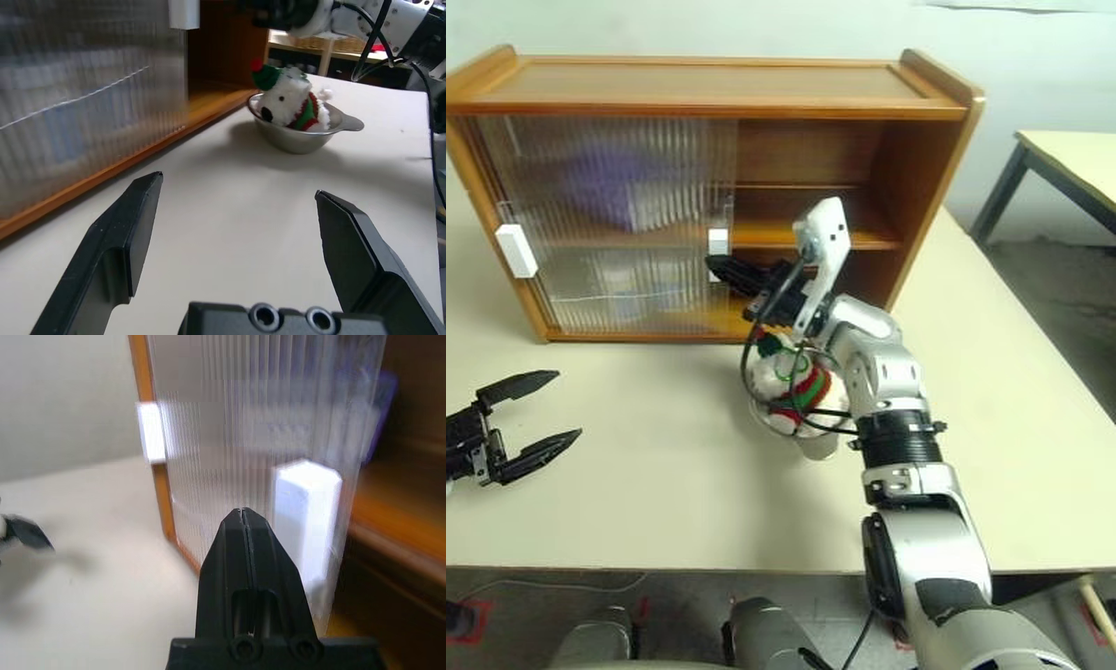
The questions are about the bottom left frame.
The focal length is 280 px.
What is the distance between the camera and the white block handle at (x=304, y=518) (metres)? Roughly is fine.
~0.10 metres
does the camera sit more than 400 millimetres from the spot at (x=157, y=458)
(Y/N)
N
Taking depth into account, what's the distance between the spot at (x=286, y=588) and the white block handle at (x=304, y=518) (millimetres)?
~38 millimetres
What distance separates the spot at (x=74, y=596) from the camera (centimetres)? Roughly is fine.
~30 centimetres
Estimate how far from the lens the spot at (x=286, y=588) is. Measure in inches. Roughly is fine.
~3 inches
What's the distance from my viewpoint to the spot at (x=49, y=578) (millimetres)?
~325 millimetres
